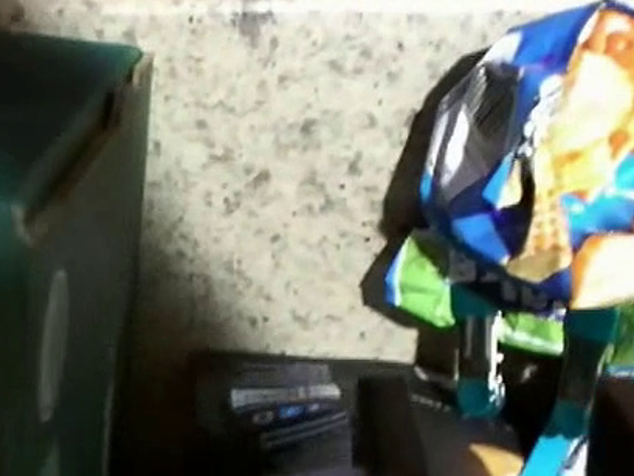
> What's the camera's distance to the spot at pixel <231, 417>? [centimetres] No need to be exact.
Maybe 46 centimetres.
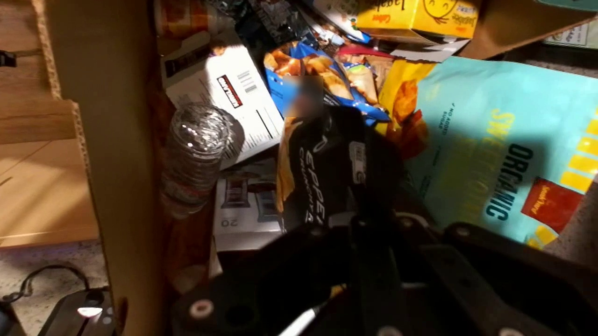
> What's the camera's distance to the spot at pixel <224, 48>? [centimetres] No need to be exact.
Maybe 41 centimetres.
